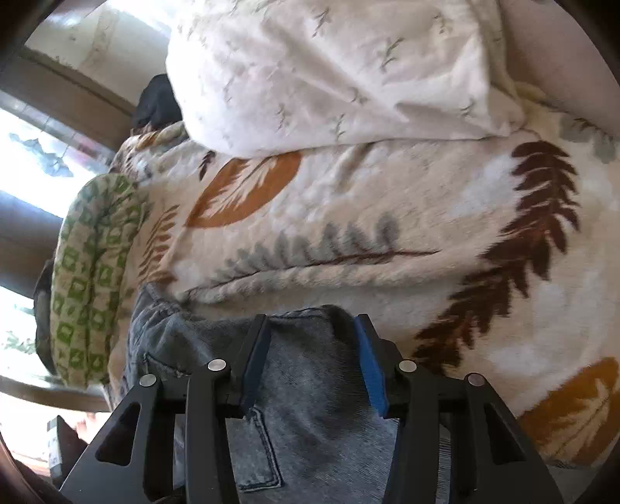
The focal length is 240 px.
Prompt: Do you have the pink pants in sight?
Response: no

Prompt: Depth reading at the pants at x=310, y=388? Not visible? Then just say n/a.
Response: It's about 10.5 centimeters away.

